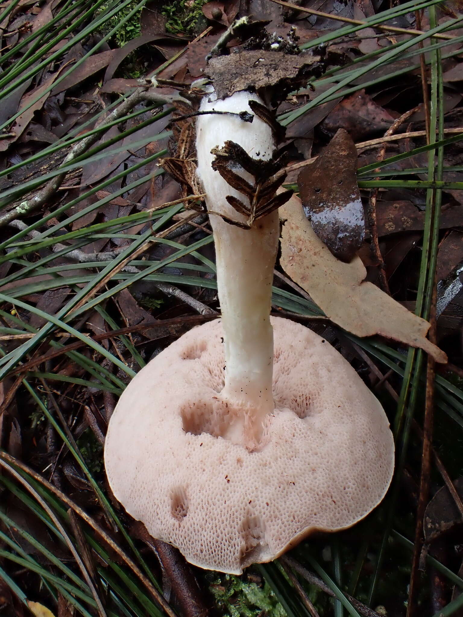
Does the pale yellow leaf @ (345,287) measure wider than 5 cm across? no
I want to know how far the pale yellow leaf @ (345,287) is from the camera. About 19.2 cm from the camera.
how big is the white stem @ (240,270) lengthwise I make the white stem @ (240,270) about 9.1 cm.
